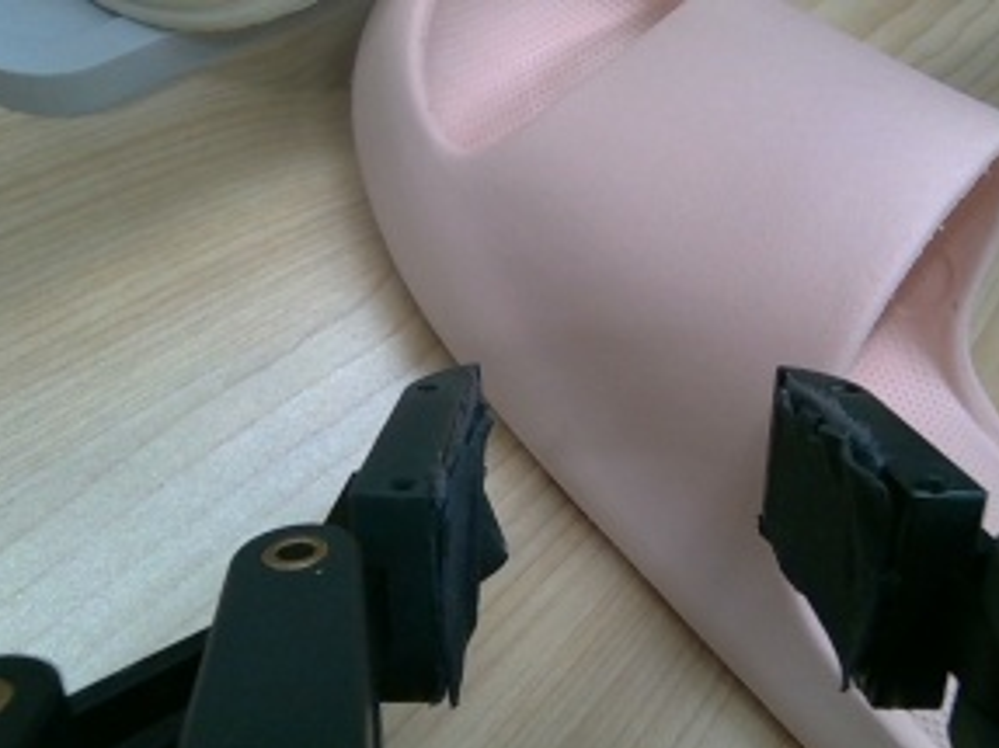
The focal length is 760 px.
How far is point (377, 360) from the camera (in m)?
0.166
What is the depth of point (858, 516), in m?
0.081
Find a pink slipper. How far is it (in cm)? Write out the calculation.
Location: (694, 200)
Edge pixels: (578, 504), (998, 112)
Span in pixels = √((998 − 578)² + (504 − 112)²) = 575 px
Actual span ≈ 10.6 cm
Distance from the camera = focal length × actual span / span in pixels = 760 × 10.6 / 575 = 14.0 cm
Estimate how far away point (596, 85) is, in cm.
14.4
